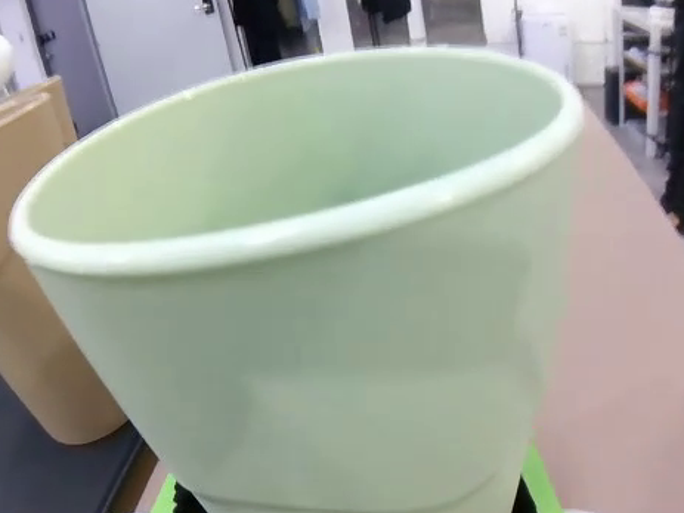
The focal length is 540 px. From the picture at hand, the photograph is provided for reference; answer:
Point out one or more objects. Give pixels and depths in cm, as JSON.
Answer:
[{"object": "cup", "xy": [327, 339], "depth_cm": 5.4}]

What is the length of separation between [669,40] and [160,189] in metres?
2.69

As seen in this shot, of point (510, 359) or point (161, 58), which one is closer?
point (510, 359)

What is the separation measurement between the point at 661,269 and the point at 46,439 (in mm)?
357

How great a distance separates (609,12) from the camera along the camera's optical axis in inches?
123.54

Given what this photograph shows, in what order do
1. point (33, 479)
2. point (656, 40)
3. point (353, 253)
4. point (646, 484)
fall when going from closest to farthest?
point (353, 253), point (646, 484), point (33, 479), point (656, 40)

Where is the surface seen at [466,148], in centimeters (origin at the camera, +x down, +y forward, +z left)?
(-2.0, 9.4, -2.2)

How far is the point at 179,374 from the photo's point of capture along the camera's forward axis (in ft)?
0.19

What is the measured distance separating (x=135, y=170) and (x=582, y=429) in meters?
0.19

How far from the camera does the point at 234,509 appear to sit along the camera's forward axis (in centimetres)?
7.6

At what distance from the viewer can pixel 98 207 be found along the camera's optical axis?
0.283ft

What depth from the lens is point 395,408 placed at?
2.38 inches

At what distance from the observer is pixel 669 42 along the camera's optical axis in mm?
2043

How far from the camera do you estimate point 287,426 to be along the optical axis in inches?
2.38

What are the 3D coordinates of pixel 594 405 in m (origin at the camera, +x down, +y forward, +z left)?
(0.062, 0.205, -0.108)

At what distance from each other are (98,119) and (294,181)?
16.223ft

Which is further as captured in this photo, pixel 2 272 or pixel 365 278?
pixel 2 272

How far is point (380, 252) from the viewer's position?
0.05 meters
